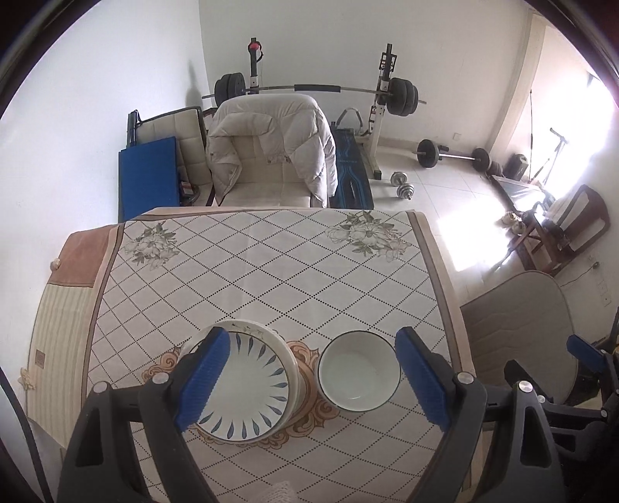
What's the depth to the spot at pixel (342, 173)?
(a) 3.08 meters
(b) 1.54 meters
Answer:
(b)
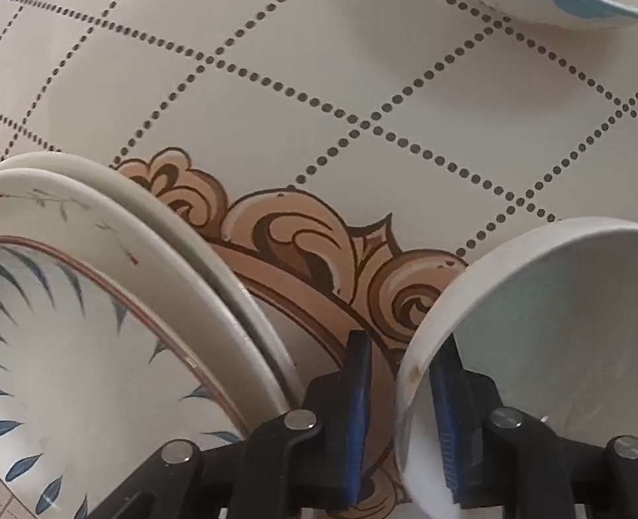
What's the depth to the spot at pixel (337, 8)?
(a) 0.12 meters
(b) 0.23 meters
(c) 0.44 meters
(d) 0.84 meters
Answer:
(a)
